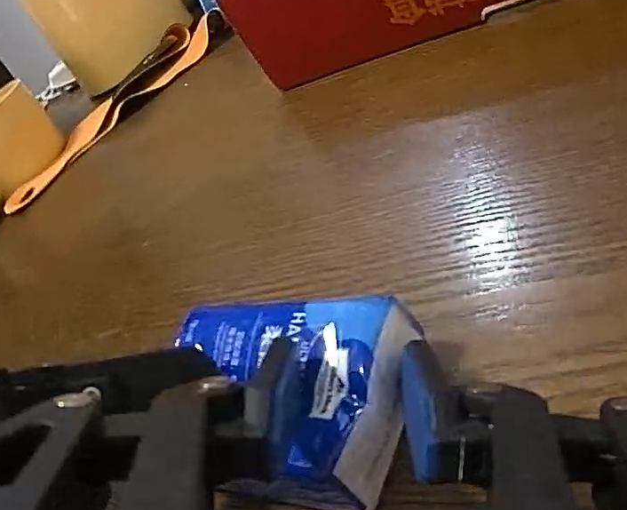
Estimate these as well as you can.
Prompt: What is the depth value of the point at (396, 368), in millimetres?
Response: 143

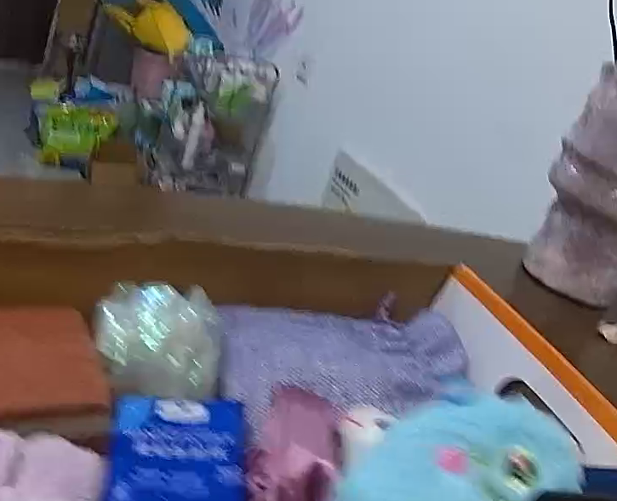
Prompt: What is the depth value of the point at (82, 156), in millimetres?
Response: 2548

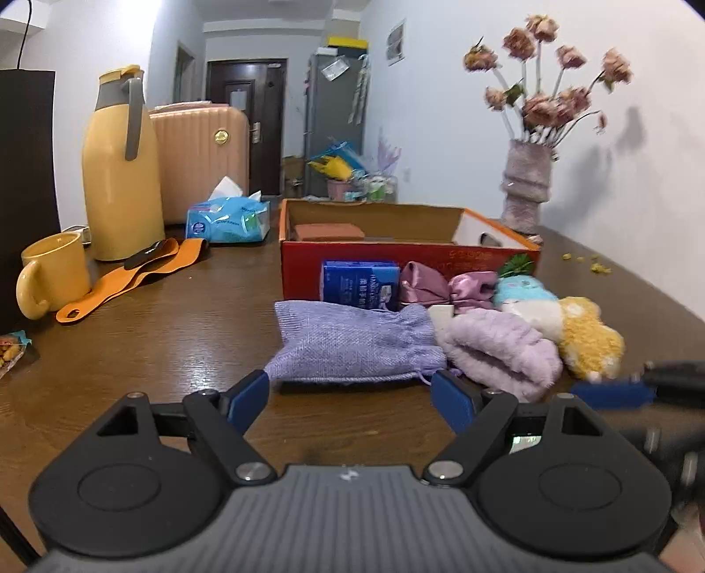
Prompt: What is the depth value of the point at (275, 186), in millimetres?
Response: 4683

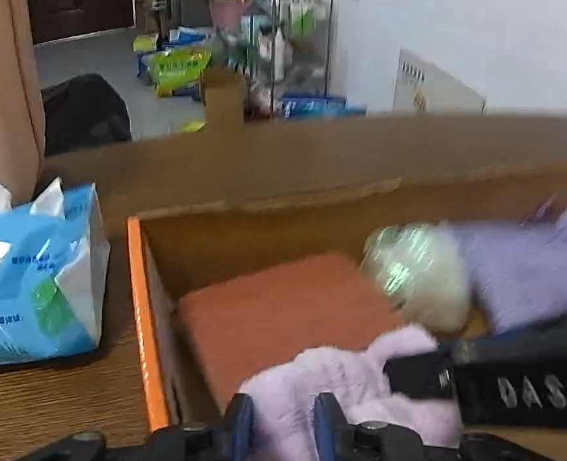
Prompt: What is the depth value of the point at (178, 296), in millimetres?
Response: 260

